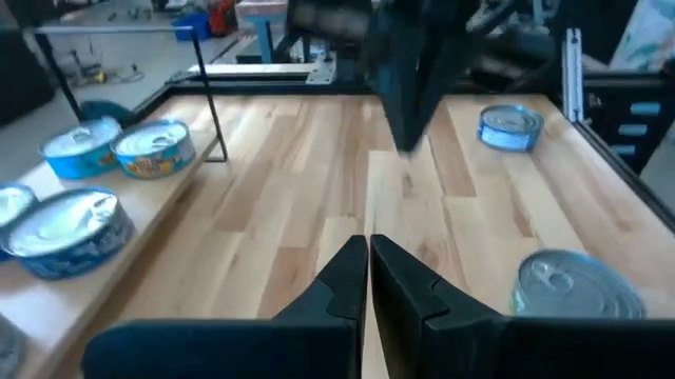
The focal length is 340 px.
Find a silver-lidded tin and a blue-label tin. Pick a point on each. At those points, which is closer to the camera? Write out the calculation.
Silver-lidded tin: pixel (567, 285), depth ≈ 26.9 cm
Blue-label tin: pixel (153, 148), depth ≈ 37.7 cm
Comparison: 26.9 < 37.7
Closer to the camera: silver-lidded tin
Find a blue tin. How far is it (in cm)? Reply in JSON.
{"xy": [71, 233], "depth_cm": 27.7}
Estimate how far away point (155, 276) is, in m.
0.334
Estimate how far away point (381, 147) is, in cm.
50.4
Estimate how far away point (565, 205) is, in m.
0.387
